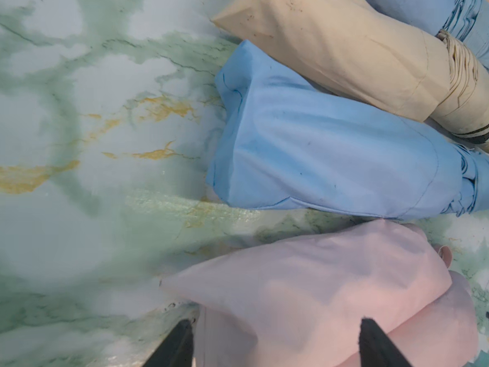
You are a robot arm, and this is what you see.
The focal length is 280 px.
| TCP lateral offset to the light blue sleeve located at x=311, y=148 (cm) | right by 2.1 |
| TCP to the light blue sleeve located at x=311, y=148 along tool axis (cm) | 6.7 |
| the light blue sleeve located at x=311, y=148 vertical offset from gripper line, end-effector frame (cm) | up by 3.8 |
